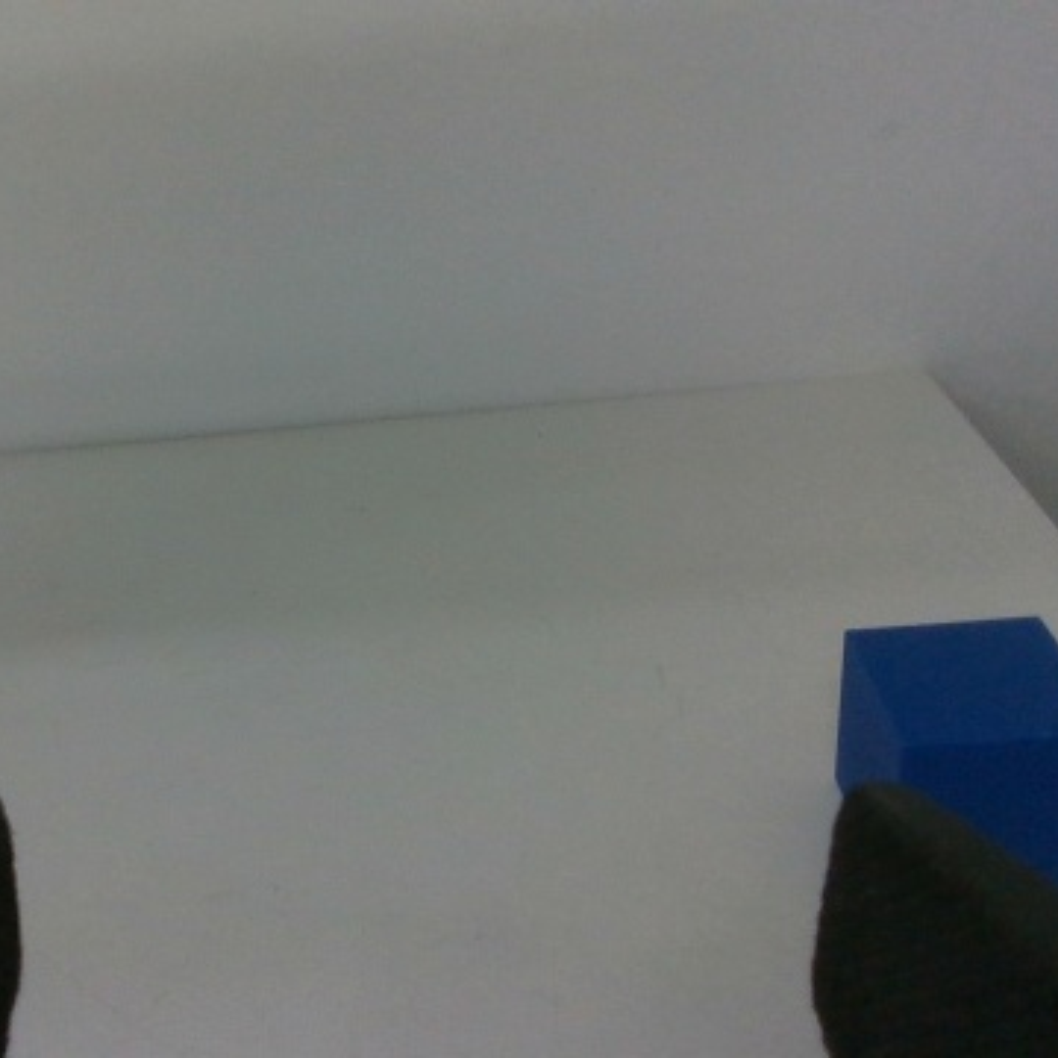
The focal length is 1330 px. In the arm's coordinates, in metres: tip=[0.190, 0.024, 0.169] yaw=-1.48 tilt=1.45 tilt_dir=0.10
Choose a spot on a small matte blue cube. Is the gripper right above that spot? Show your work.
Small matte blue cube: pixel (977, 721)
Spot straight below the gripper: below the image
Error right in the image ≈ 0.130 m
Error up in the image ≈ 0.165 m
Image right, in the arm's axes = (cos(yaw), sin(yaw)) = (cos(-1.48), sin(-1.48)) = (0.091, -0.996)
Image up, in the arm's axes = (-sin(yaw), cos(yaw)) = (0.996, 0.091)
Move = error right · image right + error up · image up = 0.130 · (0.091, -0.996) + 0.165 · (0.996, 0.091) = (0.176, -0.114) m
Goal = tip + move = (0.190, 0.024) + (0.176, -0.114) = (0.366, -0.090) m
Distance to move = √(0.176² + (-0.114)²) = 0.210 m
Lined up (within 0.02 m)? 0.210 ≥ 0.02, so no
